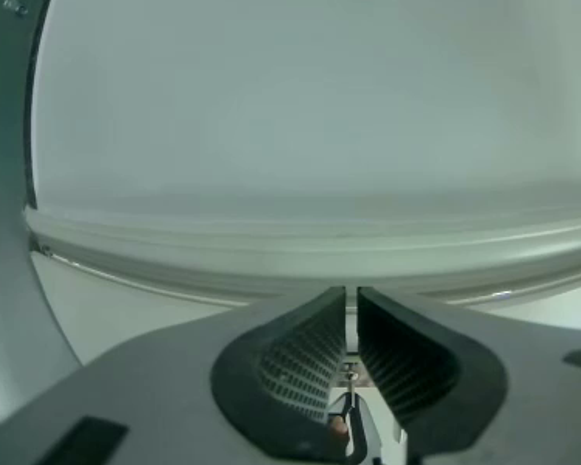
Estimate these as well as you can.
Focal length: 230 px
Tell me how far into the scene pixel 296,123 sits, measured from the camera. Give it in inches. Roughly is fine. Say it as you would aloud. Eleven inches
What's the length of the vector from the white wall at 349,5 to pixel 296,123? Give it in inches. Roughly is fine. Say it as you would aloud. Seven inches
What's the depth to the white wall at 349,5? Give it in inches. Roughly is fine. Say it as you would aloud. Eight inches
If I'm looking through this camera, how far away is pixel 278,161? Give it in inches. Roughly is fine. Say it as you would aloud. Twelve inches
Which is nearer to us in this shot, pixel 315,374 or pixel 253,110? Pixel 315,374
